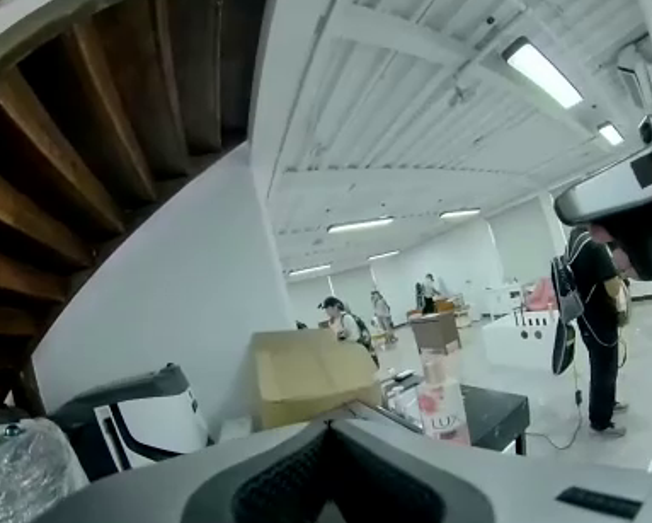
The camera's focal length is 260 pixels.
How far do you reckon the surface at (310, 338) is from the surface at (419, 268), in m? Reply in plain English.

It comes to 5.28m.

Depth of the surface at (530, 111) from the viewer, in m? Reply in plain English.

The surface at (530, 111) sits about 2.23m away.

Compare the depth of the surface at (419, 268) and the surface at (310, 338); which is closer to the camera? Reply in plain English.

That's the surface at (310, 338).

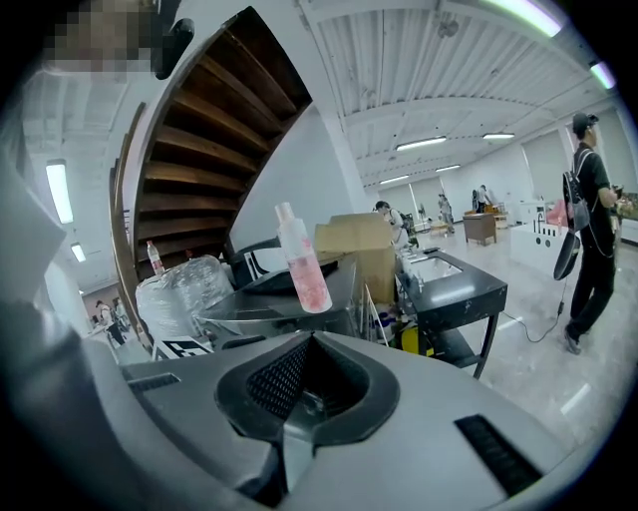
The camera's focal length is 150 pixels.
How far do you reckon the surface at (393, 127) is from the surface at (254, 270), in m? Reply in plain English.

It comes to 3.37m.

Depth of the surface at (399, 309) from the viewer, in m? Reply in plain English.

The surface at (399, 309) sits about 1.18m away.

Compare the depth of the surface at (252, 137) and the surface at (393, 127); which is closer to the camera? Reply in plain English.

That's the surface at (252, 137).

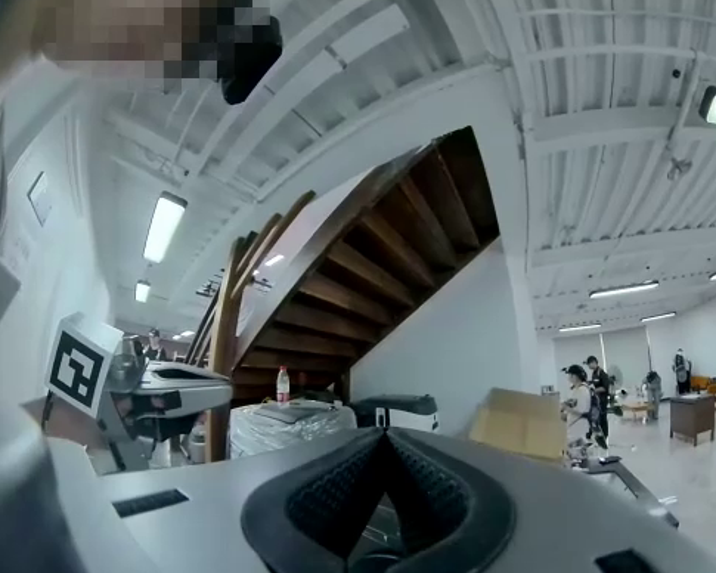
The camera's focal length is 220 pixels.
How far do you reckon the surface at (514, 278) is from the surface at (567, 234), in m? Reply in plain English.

It comes to 0.85m.

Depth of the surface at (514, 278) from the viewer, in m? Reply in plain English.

The surface at (514, 278) sits about 1.76m away.

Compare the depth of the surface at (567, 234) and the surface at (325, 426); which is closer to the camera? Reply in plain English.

That's the surface at (325, 426).

